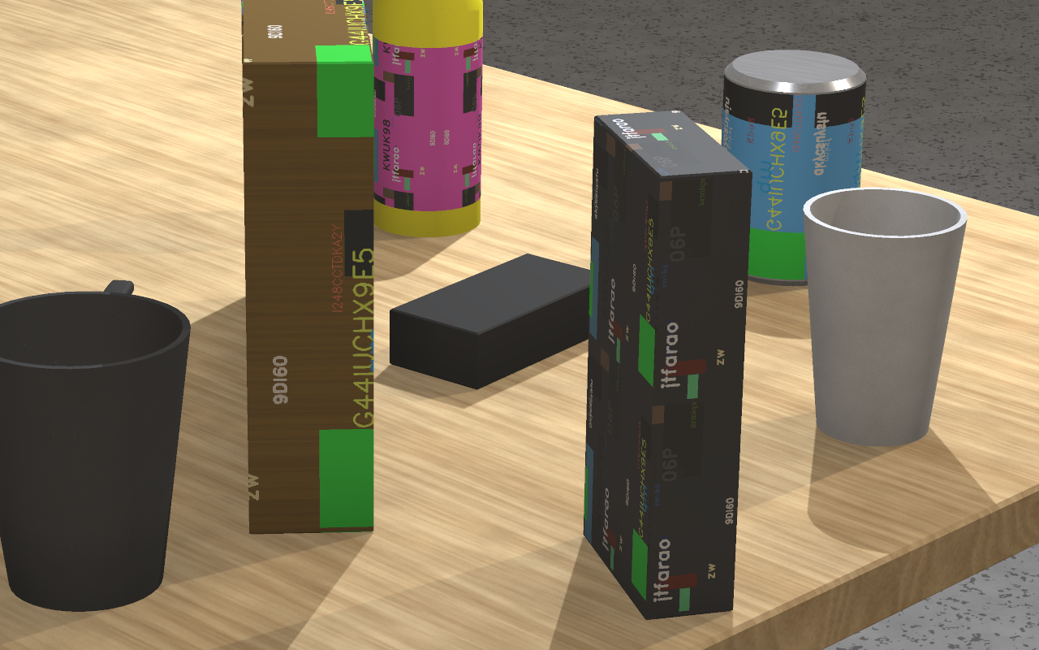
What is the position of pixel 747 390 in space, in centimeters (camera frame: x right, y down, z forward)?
(10.9, 3.1, 146.5)

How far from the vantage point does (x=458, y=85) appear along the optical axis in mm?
1649

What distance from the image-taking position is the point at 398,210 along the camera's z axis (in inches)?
65.81

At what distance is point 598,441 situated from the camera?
1268 mm

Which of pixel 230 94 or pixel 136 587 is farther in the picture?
pixel 230 94

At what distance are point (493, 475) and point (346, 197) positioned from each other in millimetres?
174

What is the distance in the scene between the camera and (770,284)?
1.609m

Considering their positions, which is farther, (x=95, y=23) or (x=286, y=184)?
(x=95, y=23)

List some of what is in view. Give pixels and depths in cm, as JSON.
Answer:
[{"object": "box", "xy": [666, 360], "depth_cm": 118.8}]

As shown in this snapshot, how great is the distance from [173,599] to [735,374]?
245 millimetres

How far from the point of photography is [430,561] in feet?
4.182

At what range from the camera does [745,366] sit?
149.6cm

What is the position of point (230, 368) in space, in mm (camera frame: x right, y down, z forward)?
(-139, 21, 1481)

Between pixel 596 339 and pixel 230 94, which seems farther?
pixel 230 94

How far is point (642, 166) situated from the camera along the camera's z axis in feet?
3.875

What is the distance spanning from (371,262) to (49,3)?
942mm

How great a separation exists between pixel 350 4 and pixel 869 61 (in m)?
3.420

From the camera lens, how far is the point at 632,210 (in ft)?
3.929
